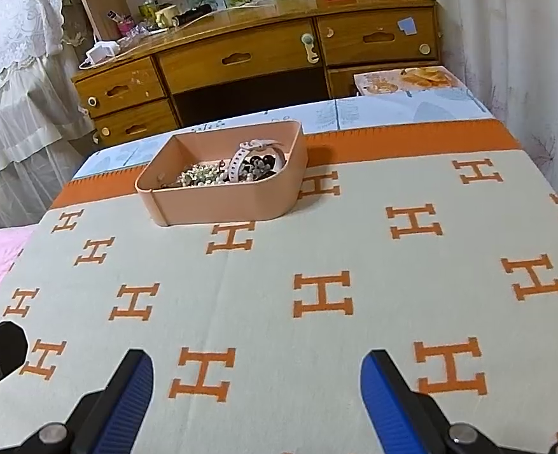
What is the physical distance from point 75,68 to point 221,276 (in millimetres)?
1340

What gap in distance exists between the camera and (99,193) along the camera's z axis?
528 mm

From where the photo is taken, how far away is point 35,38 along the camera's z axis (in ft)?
3.637

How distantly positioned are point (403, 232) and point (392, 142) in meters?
0.159

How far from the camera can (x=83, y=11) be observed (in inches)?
48.34

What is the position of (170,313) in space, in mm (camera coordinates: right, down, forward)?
(-93, 74, 320)

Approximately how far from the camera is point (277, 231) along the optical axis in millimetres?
371

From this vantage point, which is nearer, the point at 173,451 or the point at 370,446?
the point at 370,446

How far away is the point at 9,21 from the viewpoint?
3.577 feet

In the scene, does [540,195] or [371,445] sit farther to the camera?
[540,195]

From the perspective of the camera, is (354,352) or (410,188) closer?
(354,352)

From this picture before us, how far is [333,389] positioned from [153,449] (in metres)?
0.129

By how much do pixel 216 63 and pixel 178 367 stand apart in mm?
1018

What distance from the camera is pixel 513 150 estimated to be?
389 mm

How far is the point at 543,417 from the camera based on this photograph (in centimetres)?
18.0

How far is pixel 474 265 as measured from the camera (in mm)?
285

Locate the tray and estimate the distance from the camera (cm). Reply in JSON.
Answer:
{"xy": [220, 196], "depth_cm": 37.7}

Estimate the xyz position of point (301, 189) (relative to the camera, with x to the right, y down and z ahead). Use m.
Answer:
(0.024, -0.040, 0.415)
